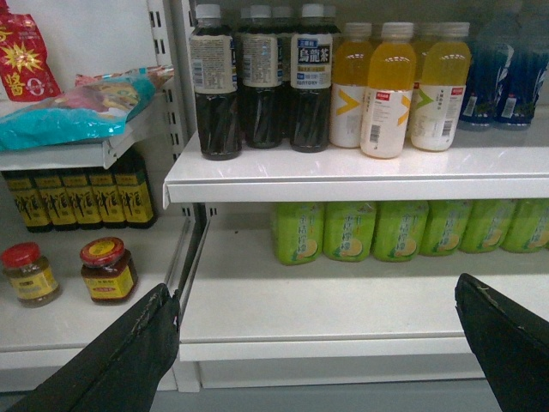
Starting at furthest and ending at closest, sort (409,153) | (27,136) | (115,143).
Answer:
(409,153) → (115,143) → (27,136)

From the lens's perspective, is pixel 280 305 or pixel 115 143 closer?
pixel 115 143

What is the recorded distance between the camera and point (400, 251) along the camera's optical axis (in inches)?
27.96

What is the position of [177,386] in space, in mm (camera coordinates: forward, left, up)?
(675, 201, -349)

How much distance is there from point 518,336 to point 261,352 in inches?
21.42

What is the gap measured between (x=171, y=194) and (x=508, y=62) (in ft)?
2.061

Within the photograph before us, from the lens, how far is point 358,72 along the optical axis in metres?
0.520

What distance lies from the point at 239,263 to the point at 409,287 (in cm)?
34.7

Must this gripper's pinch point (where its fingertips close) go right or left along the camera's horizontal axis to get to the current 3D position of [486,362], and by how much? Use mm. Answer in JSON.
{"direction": "right", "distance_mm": 45}

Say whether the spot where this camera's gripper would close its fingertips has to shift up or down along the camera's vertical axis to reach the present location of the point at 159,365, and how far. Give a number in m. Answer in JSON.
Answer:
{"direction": "down", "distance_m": 0.019}

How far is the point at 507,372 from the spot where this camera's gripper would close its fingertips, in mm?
52

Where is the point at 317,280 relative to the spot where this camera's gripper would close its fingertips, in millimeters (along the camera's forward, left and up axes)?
(586, -68, -116)

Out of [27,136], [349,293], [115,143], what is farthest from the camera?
[349,293]

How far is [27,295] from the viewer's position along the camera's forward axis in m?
0.615

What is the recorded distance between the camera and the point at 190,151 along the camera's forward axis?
0.574 meters

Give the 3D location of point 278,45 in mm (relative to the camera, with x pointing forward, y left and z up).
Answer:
(517, 1, 250)

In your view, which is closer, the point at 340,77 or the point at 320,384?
the point at 340,77

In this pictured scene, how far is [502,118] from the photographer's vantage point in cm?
67.1

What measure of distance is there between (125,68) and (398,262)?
709mm

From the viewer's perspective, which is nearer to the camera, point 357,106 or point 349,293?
point 357,106

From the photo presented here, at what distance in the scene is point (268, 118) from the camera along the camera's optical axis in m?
0.562

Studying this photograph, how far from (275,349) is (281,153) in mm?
327

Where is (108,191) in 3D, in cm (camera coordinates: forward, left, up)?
(80.4, 39.8, 4.4)

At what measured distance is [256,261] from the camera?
0.742 metres

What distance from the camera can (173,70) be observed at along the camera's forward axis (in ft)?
2.400

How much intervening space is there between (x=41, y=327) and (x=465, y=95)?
2.905ft

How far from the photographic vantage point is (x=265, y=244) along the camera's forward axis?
0.795m
